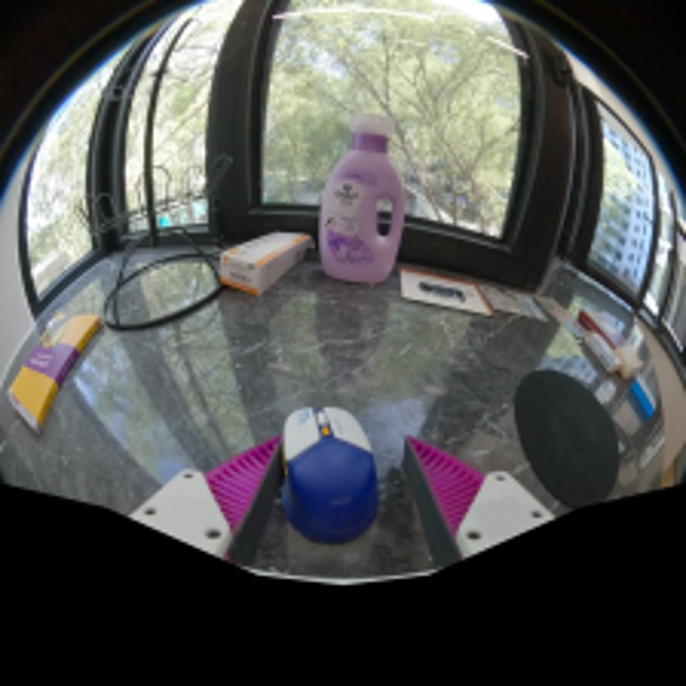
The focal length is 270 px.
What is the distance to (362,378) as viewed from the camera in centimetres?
26.8

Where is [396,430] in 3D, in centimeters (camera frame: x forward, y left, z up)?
(22.2, -4.6, -7.7)

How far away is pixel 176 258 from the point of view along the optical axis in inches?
18.78

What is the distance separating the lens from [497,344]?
1.094 feet

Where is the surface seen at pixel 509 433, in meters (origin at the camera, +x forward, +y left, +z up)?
(0.219, -0.167, -0.091)

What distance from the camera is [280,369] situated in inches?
10.52

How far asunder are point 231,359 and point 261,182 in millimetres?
402

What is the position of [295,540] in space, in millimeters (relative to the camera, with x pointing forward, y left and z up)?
(141, 32, -134)

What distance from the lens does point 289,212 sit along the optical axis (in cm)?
46.5

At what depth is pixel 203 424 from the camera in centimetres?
20.5

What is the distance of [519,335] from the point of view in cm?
36.0

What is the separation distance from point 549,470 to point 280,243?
1.588 feet

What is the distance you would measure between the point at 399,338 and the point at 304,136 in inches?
16.78

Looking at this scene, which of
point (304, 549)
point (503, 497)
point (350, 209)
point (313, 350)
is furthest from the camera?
point (350, 209)

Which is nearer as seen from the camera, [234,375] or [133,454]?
[133,454]

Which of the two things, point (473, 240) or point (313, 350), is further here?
point (473, 240)

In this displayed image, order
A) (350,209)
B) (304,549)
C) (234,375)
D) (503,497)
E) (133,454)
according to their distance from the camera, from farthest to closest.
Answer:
1. (350,209)
2. (234,375)
3. (133,454)
4. (304,549)
5. (503,497)

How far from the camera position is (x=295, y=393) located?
0.802ft

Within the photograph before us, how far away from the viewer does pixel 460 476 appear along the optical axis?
107mm

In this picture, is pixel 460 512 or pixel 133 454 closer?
pixel 460 512

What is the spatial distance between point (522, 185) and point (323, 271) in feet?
1.446

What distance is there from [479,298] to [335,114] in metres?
0.441

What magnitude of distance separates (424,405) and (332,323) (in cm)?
15.5
